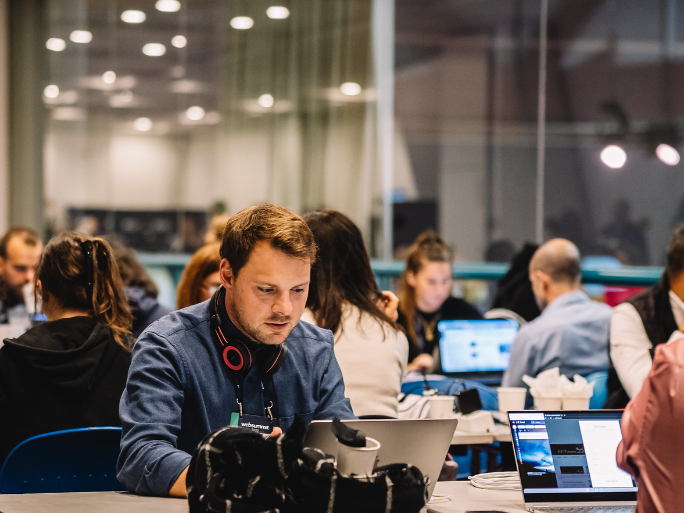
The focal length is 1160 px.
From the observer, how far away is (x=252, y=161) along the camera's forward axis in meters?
8.58

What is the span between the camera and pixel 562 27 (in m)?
7.78

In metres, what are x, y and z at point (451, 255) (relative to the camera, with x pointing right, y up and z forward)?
(0.60, 0.00, 6.44)

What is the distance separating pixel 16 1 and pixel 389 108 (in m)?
5.02

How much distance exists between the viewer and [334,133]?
7831mm

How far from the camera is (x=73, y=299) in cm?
333

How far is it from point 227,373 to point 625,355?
2111 millimetres

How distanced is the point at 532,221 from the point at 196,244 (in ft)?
9.88

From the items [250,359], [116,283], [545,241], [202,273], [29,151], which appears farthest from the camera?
[29,151]

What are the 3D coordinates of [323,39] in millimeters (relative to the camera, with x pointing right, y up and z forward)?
(-128, 1462, 7909)

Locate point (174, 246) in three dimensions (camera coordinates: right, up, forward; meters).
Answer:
(-1.38, 0.08, 9.51)

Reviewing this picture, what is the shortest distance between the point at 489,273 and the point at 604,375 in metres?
2.44

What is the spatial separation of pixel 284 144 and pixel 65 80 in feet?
11.0

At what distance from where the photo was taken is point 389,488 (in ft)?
6.96

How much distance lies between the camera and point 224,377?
2591 millimetres

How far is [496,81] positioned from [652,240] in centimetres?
154

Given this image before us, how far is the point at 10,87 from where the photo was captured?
11.2m

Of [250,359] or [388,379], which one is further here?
[388,379]

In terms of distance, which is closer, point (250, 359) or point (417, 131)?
point (250, 359)

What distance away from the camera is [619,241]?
7296mm

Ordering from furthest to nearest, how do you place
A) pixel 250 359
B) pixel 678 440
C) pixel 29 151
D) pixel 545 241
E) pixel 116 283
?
pixel 29 151 → pixel 545 241 → pixel 116 283 → pixel 250 359 → pixel 678 440

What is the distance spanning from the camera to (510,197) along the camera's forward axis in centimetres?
750

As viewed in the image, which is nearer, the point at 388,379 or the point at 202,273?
the point at 388,379
